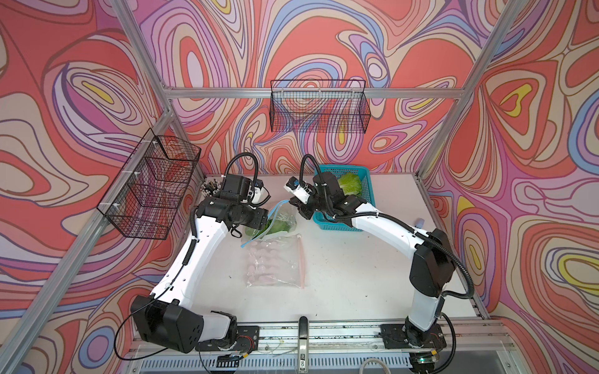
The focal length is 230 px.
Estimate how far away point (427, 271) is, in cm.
47.0
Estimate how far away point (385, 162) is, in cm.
122.2
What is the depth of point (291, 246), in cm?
94.8
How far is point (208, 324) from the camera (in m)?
0.539
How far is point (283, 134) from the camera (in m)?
1.084
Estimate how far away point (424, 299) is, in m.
0.556
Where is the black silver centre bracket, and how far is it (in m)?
(303, 321), 0.732 m
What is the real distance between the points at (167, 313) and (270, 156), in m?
0.894
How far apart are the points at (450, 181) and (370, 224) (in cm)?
69.4
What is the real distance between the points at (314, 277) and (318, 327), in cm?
16.9
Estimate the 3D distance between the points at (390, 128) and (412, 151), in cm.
19.1
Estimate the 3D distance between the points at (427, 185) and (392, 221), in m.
0.818
